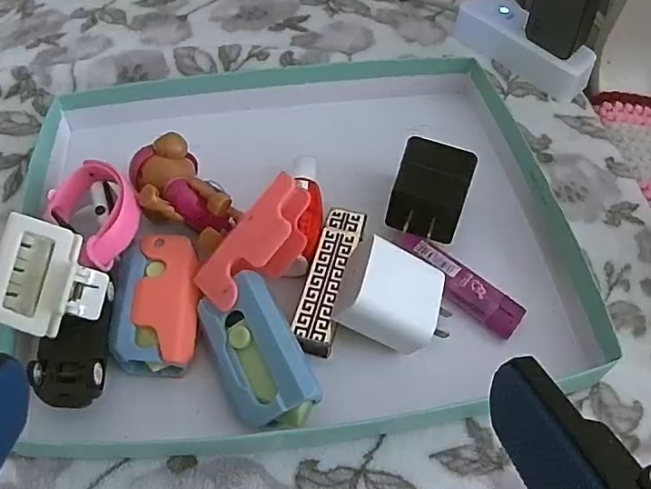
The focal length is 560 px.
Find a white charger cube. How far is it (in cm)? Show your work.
Position in the image: (392, 294)
Endpoints: (371, 341), (411, 254)
Span in pixels = sqrt((411 - 371)^2 + (341 - 254)^2) = 96 px
Actual span: about 4.4 cm
Distance = focal length * actual span / span in pixels = 560 * 4.4 / 96 = 25.7 cm
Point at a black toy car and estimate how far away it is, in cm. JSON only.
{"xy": [71, 371], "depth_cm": 23.6}
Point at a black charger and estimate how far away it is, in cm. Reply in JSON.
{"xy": [429, 185], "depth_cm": 27.9}
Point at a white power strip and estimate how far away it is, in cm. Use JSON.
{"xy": [517, 41], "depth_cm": 38.2}
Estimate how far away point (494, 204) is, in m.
0.312
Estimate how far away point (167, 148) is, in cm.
29.8
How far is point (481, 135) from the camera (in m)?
0.350
